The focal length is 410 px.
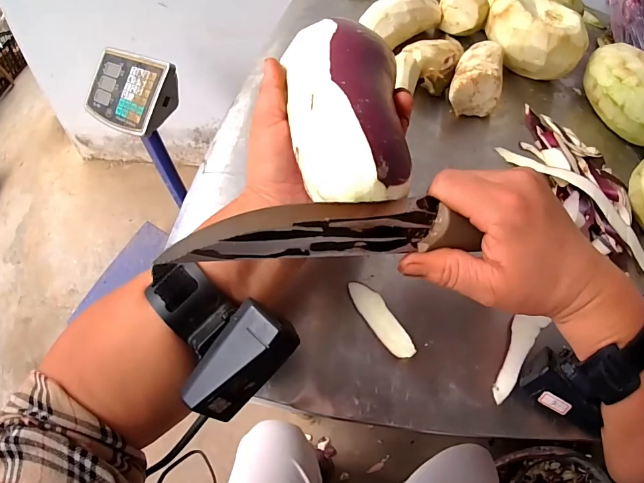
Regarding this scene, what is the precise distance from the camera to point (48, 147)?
4.975 feet

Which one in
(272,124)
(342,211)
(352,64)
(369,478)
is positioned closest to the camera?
(342,211)

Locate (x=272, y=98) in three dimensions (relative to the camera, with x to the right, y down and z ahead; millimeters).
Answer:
(-32, -92, 248)

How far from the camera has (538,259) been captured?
186 millimetres

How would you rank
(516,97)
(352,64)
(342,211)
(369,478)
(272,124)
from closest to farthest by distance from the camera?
1. (342,211)
2. (352,64)
3. (272,124)
4. (516,97)
5. (369,478)

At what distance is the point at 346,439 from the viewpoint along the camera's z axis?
0.94m

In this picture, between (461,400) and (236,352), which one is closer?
(236,352)

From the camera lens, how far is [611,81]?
36.3 centimetres

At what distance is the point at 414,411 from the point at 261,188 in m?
0.18

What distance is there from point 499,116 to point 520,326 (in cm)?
24.3

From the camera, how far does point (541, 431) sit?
243mm

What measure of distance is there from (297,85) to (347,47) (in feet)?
0.12

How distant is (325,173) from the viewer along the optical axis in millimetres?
203

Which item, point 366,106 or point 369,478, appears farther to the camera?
point 369,478

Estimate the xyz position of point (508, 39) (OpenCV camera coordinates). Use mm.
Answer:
(218, -243, 403)

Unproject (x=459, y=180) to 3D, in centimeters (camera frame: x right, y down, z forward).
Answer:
(7.1, -3.2, 20.1)

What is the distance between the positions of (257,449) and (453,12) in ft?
2.20

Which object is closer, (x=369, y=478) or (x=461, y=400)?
(x=461, y=400)

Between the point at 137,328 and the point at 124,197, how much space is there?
1.39 meters

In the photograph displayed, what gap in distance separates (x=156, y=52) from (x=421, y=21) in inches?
32.88

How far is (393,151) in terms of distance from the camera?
0.659 ft

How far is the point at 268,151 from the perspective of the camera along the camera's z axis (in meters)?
0.24

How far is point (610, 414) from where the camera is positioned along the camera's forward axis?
0.19 meters
